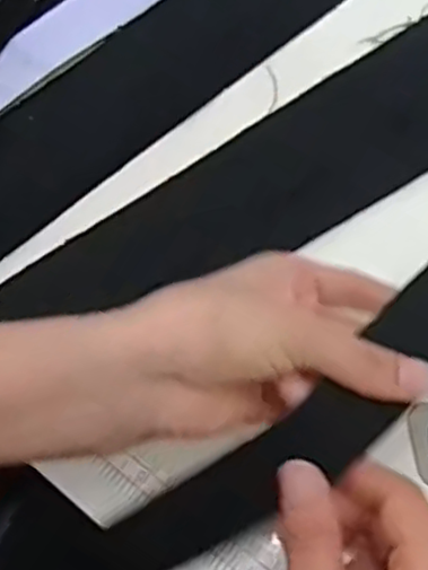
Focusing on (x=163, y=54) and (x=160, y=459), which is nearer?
(x=160, y=459)

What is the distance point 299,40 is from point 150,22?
0.310ft

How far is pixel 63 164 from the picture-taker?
0.441 metres

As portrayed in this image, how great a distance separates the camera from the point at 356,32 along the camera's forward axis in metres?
0.472

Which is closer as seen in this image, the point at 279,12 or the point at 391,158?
the point at 391,158

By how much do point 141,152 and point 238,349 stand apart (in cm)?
19.8

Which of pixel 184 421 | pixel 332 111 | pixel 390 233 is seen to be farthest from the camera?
pixel 332 111

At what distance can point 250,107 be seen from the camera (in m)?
0.455

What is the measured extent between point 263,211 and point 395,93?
0.374ft

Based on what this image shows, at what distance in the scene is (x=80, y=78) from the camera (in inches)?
18.37

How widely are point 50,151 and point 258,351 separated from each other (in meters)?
0.218

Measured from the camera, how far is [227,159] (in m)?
0.442

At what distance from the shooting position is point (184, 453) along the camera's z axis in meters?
0.320

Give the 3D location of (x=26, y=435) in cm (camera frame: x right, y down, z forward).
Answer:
(-7.2, 5.7, 29.8)

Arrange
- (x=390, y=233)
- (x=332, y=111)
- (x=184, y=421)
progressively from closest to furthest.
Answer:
(x=184, y=421) < (x=390, y=233) < (x=332, y=111)

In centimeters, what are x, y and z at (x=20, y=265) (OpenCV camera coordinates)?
(-10.6, -1.1, 42.4)

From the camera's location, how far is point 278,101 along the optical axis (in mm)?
455

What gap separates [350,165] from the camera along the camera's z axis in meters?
0.433

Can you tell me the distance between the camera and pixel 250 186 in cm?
43.1

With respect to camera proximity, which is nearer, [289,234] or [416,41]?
[289,234]

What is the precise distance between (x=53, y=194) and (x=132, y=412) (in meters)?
0.186

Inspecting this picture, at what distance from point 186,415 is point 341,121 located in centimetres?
22.6

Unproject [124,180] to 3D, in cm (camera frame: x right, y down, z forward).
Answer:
(-5.1, -6.0, 44.1)
